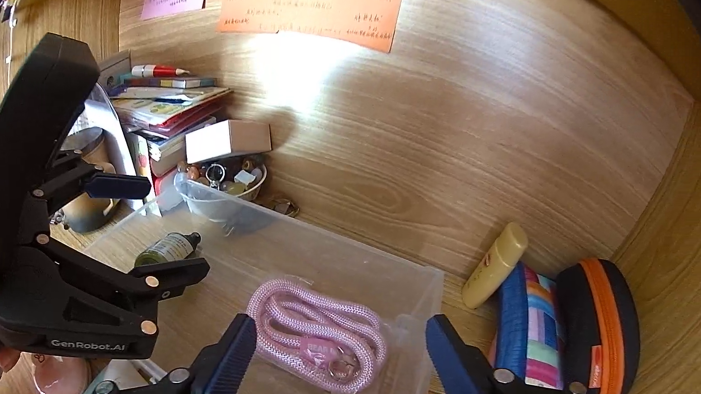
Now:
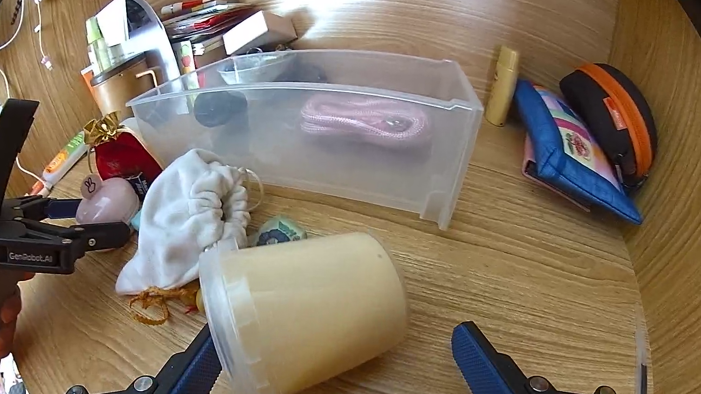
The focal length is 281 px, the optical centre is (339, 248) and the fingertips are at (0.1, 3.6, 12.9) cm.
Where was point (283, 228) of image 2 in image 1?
out of view
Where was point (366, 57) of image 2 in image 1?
[335, 244]
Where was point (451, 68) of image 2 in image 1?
[432, 281]
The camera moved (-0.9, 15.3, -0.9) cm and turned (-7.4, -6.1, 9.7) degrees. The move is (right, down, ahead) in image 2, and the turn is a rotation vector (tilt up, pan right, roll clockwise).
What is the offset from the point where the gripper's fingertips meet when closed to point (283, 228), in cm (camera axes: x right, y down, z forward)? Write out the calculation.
Match in image 1: out of view, so can't triangulate
Depth by eye ≈ 16.5 cm
Right of the camera = (x − centre x) × depth ÷ focal length = (283 − 339) × 16.5 ÷ 281 = -3.3 cm
Down from the camera = (y − centre y) × depth ÷ focal length = (228 − 248) × 16.5 ÷ 281 = -1.2 cm
From the fingertips = (right, down, depth) − fingertips = (-3.3, -1.2, 16.5) − (0.1, 3.6, 12.9) = (-3.4, -4.8, 3.6) cm
Is that point where the fingertips would close? no
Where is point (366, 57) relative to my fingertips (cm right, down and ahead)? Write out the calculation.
Match in image 1: (335, 244)
Lens distortion: too large to triangulate
Depth by eye ≈ 22.6 cm
Right of the camera ≈ 2.6 cm
Down from the camera ≈ -18.5 cm
From the fingertips = (right, down, depth) − fingertips = (2.6, -18.5, 22.6) − (0.1, 3.6, 12.9) = (2.5, -22.1, 9.7) cm
Is that point where the fingertips would close? no
